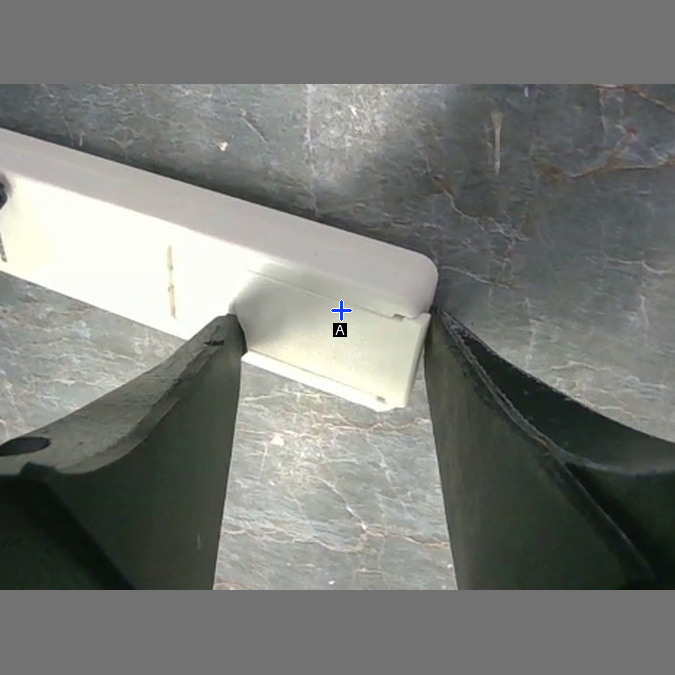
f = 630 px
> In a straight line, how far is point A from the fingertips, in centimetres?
The fingertips are 1.3 cm from point A.
